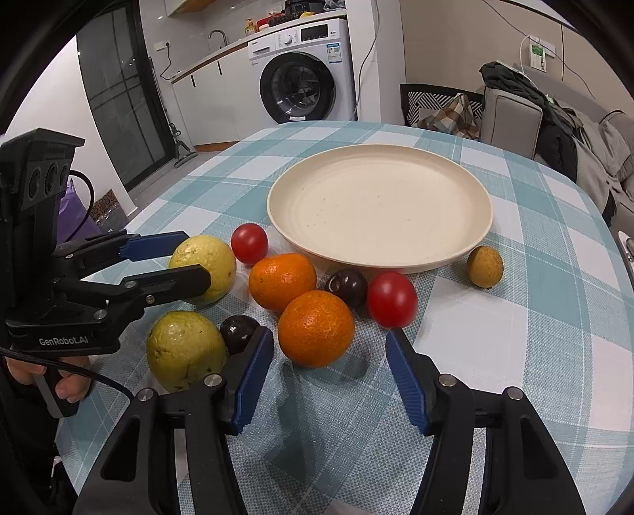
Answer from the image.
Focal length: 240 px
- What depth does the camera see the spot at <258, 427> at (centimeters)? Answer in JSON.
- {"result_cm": 11}
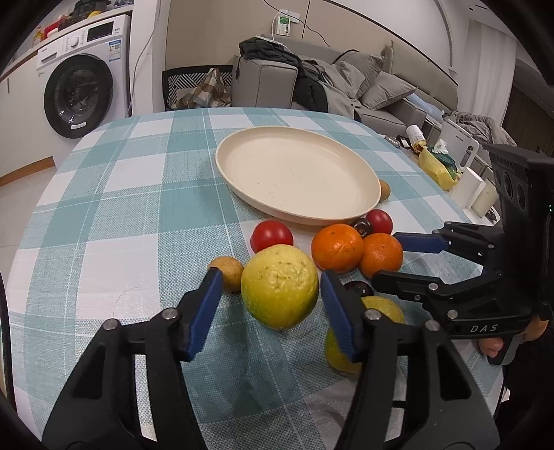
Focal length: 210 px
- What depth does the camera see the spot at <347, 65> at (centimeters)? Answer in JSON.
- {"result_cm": 106}
